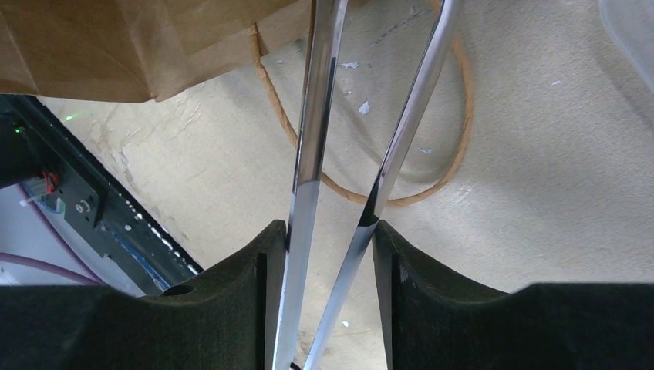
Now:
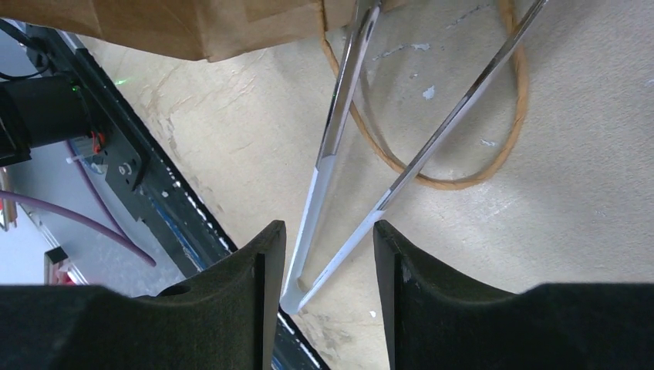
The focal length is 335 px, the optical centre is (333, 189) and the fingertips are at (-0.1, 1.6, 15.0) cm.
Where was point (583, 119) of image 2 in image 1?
[503, 121]
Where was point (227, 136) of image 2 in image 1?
[182, 164]
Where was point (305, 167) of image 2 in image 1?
[260, 189]
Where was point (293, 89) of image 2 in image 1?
[238, 113]
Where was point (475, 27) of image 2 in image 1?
[396, 44]
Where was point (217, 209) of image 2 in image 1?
[181, 237]
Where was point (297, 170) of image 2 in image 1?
[253, 192]
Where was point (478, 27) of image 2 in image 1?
[399, 44]
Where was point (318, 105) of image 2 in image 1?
[263, 127]
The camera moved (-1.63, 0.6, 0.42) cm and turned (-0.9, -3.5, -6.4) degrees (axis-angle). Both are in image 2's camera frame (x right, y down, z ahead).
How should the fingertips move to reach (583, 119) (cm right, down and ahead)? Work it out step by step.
Same point in image 1: (503, 121)
Lens distortion: small
With the camera's turn undone = (503, 121) rotated by (0.9, 3.5, 6.4) degrees = (537, 134)
Parallax in x = 537 − 583 = -46 px
Pixels from centre = 537 − 333 = 204 px
Depth = (focal length × move right − pixels from centre × move ahead) ÷ parallax = (335 × (-1.63) − 204 × 0.42) ÷ (-46) = (-546.05 − 85.68) ÷ (-46) = -631.73 ÷ (-46) = 13.7 cm
Right of the camera ≈ 10.4 cm
Down from the camera ≈ -2.9 cm
From the fingertips = (right, down, depth) − fingertips = (10.4, -2.9, 13.7) − (-0.1, 1.6, 15.0) = (10.5, -4.5, -1.3) cm
Between the fingers? no
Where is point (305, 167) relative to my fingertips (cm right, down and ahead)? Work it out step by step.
Same point in image 1: (260, 189)
Lens distortion: small
With the camera's turn undone = (260, 189) rotated by (0.9, 3.5, 6.4) degrees = (282, 177)
Parallax in x = 282 − 305 = -23 px
Pixels from centre = 282 − 333 = -51 px
Depth = (focal length × move right − pixels from centre × move ahead) ÷ parallax = (335 × (-1.63) − (-51) × 0.42) ÷ (-23) = (-546.05 − (-21.42)) ÷ (-23) = -524.63 ÷ (-23) = 22.8 cm
Right of the camera = (x − centre x) × depth ÷ focal length = (305 − 333) × 22.8 ÷ 335 = -1.9 cm
Down from the camera = (y − centre y) × depth ÷ focal length = (167 − 189) × 22.8 ÷ 335 = -1.5 cm
From the fingertips = (right, down, depth) − fingertips = (-1.9, -1.5, 22.8) − (-0.1, 1.6, 15.0) = (-1.8, -3.1, 7.8) cm
Between the fingers? no
